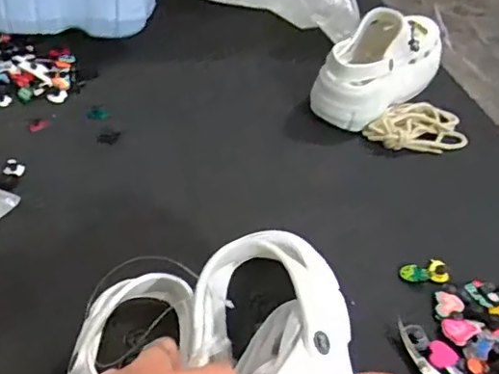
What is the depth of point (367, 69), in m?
0.702
